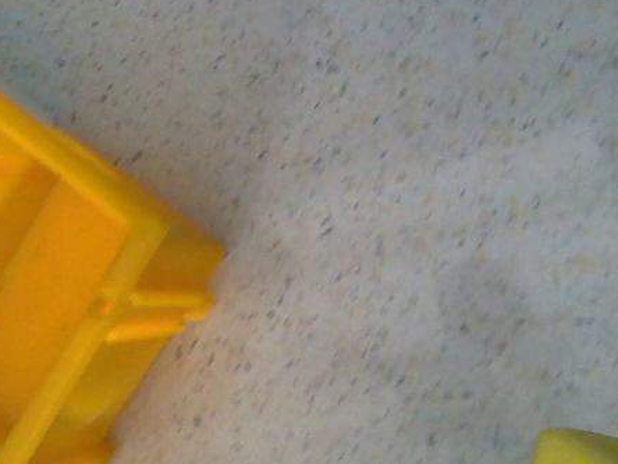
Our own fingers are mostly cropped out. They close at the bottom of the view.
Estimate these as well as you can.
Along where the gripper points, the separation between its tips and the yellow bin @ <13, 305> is 174 millimetres.
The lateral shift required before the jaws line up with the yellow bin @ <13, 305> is 126 millimetres to the left.
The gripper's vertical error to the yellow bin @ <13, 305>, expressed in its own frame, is 77 millimetres down.
